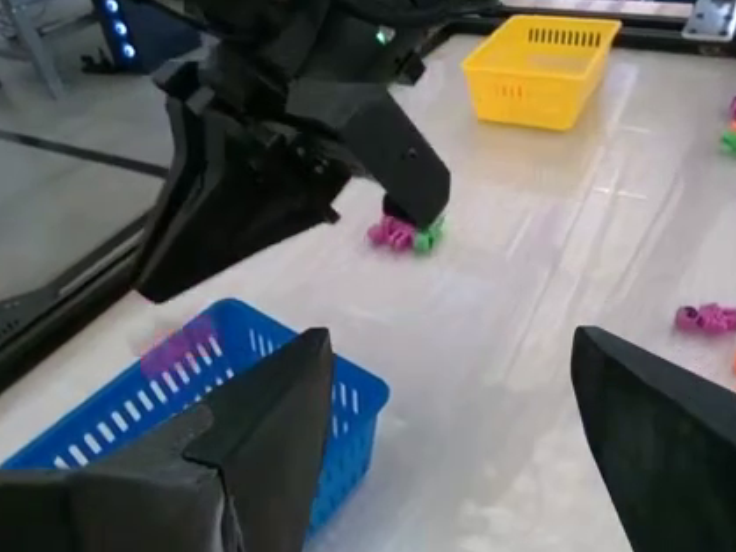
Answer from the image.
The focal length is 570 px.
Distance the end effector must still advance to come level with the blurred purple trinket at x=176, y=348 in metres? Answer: About 0.158 metres along the axis.
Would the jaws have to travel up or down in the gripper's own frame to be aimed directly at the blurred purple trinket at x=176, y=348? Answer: The gripper should go down.
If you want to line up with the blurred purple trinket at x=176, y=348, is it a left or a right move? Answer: The blurred purple trinket at x=176, y=348? left.
